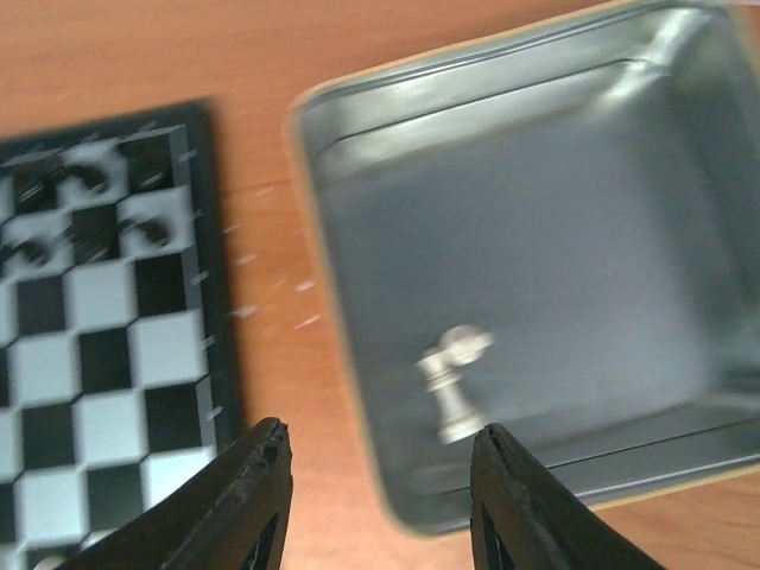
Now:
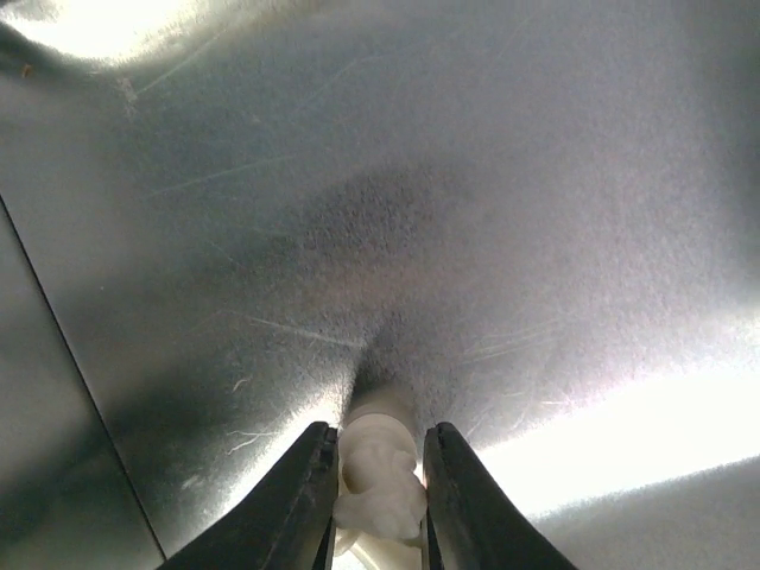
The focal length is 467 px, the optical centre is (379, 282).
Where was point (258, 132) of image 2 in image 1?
[438, 193]
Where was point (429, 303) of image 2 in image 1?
[508, 270]
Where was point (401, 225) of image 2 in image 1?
[497, 235]
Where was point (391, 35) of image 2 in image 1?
[497, 159]
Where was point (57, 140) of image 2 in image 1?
[354, 191]
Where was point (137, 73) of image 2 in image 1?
[391, 167]
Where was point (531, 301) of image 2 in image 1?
[555, 272]
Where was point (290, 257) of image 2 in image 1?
[447, 245]
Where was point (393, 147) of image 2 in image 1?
[495, 203]
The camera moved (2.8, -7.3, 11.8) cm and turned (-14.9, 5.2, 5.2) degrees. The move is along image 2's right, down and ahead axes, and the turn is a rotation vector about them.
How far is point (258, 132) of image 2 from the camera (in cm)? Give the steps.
In image 1: (438, 193)
Lens distortion: small
Without the rotation = (438, 193) rotated by (14.9, -5.2, -5.2) degrees = (384, 55)
Parallax in x = 384 - 258 = 126 px
Pixels from centre = 384 - 379 = 5 px
Depth = (focal length × move right - pixels from centre × move ahead) / parallax = (467 × 2.8 - 5 × 11.8) / 126 = (1307.6 - 59) / 126 = 1248.6 / 126 = 9.9 cm
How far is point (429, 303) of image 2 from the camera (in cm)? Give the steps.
In image 1: (508, 270)
Lens distortion: small
Without the rotation = (508, 270) rotated by (14.9, -5.2, -5.2) degrees = (461, 136)
Parallax in y = 136 - 303 = -167 px
Pixels from centre = 136 - 282 = -146 px
Depth = (focal length × move down - pixels from centre × move ahead) / parallax = (467 × (-7.3) - (-146) × 11.8) / (-167) = (-3409.1 - (-1722.8)) / (-167) = -1686.3 / (-167) = 10.1 cm
